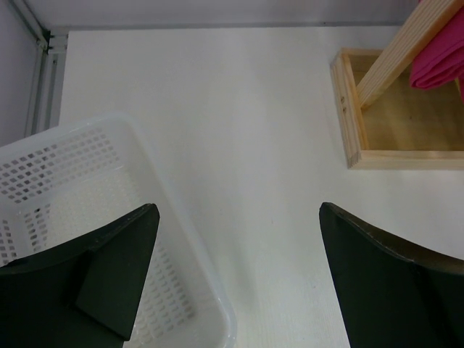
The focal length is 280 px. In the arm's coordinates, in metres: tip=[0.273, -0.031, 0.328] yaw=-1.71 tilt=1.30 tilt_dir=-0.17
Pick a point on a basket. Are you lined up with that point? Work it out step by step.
Basket: pixel (65, 181)
Going straight down, the gripper lands at: (221, 272)
Offset right in the image ≈ -0.248 m
Offset up in the image ≈ 0.128 m
Image right, in the arm's axes = (cos(yaw), sin(yaw)) = (cos(-1.71), sin(-1.71)) = (-0.139, -0.990)
Image up, in the arm's axes = (-sin(yaw), cos(yaw)) = (0.990, -0.139)
Move = offset right × image right + offset up × image up = -0.248 × (-0.139, -0.990) + 0.128 × (0.990, -0.139) = (0.161, 0.228) m
Target = tip + move = (0.273, -0.031) + (0.161, 0.228) = (0.434, 0.197) m
Length of the move = √(0.161² + 0.228²) = 0.279 m
Lined up (within 0.02 m)? 0.279 ≥ 0.02, so no
